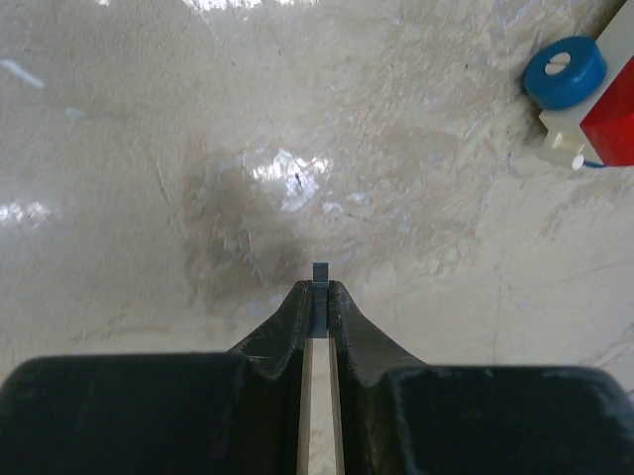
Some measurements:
### In three-dimensional space, how far apart are the spot at pixel (241, 57) and the spot at pixel (208, 21)?
13 millimeters

### depth of the spot at pixel (208, 21)
113 millimeters

### Estimate how far from the lens the spot at pixel (182, 124) is.
123 millimeters

### Depth to the spot at pixel (241, 57), please.
121 millimeters

### Is the spot at pixel (422, 398) set back farther from the camera than the spot at pixel (60, 207)?
nope

### Is the spot at pixel (116, 132) farther from the camera than the spot at pixel (429, 397)?
yep

